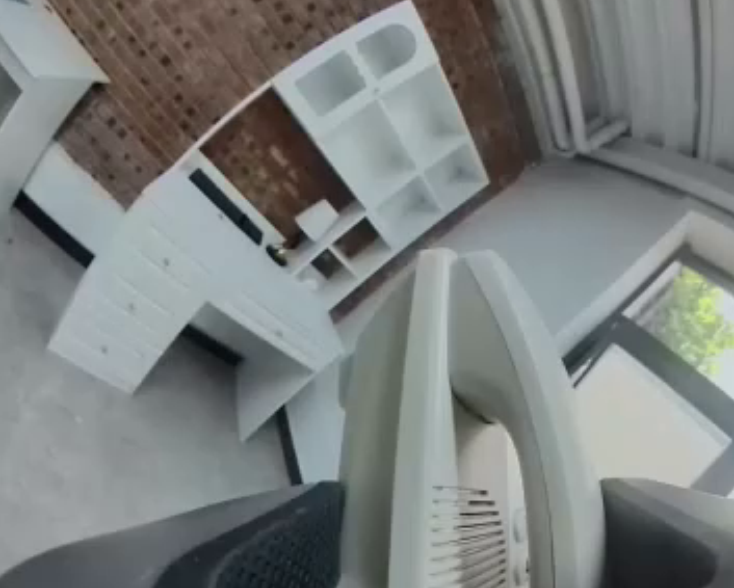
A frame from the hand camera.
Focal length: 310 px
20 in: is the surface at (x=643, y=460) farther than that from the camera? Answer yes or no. yes
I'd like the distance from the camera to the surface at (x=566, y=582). 3.9 cm
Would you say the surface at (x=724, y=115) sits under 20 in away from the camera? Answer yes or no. no
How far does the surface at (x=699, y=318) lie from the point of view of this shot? 99.6 cm
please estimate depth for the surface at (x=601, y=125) 153.0 cm
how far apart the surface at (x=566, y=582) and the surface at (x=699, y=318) 184.1 cm
